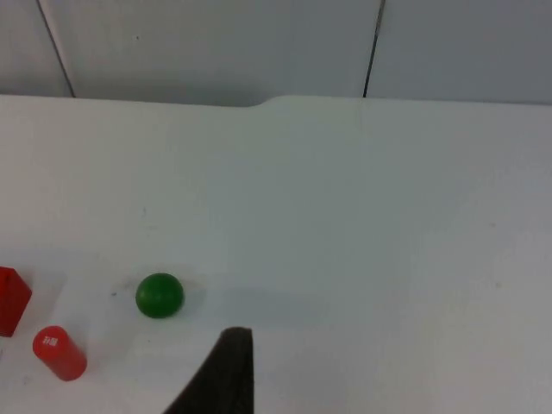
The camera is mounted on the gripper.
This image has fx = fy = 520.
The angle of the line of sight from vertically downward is 37 deg.
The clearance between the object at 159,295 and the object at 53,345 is 0.060 m.
